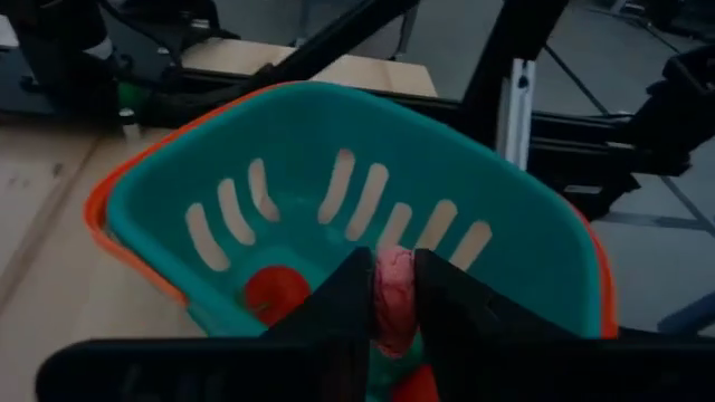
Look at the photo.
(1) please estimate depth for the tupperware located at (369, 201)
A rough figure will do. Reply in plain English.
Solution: The tupperware located at (369, 201) lies at roughly 11 in from the camera.
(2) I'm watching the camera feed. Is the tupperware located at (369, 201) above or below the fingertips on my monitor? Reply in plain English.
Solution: In the frame, the tupperware located at (369, 201) is above the fingertips.
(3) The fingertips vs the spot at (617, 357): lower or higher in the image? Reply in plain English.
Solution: The fingertips are higher in the image.
